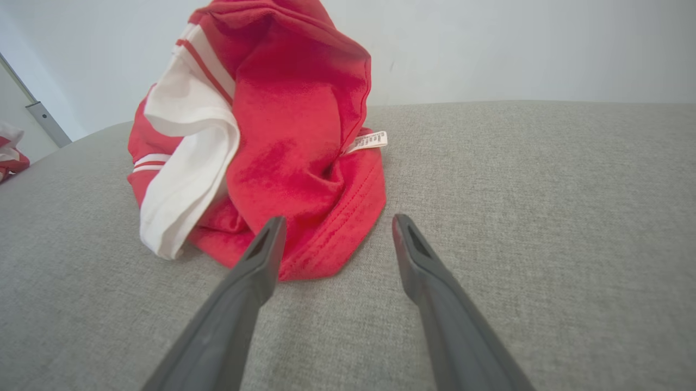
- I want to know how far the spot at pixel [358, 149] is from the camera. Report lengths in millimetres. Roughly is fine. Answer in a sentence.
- The camera is separated from the spot at pixel [358, 149] by 162 mm.
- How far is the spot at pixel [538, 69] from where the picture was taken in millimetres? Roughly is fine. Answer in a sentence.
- The spot at pixel [538, 69] lies at roughly 403 mm from the camera.
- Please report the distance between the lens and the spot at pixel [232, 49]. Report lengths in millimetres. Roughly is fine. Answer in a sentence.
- In this image, the depth of the spot at pixel [232, 49] is roughly 146 mm.
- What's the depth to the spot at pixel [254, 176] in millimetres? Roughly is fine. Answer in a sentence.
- The depth at the spot at pixel [254, 176] is 127 mm.
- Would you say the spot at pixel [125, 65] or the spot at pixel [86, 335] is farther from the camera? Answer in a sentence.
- As for the spot at pixel [125, 65] and the spot at pixel [86, 335], the farther away is the spot at pixel [125, 65].
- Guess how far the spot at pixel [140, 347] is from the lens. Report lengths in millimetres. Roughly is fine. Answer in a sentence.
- The distance from the camera to the spot at pixel [140, 347] is 108 mm.
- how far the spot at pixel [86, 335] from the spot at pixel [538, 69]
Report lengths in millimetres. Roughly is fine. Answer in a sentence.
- As the crow flies, the spot at pixel [86, 335] to the spot at pixel [538, 69] is 573 mm.
